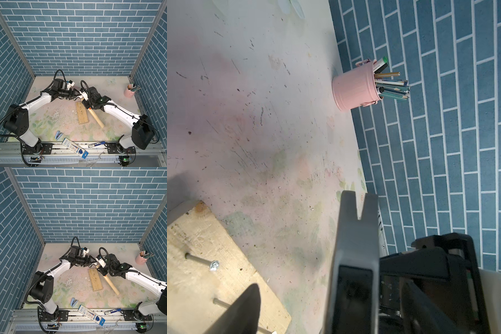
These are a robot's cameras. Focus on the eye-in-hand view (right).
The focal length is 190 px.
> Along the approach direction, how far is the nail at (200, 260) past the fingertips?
5.9 centimetres more.
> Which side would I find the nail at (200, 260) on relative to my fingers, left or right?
My answer: left.
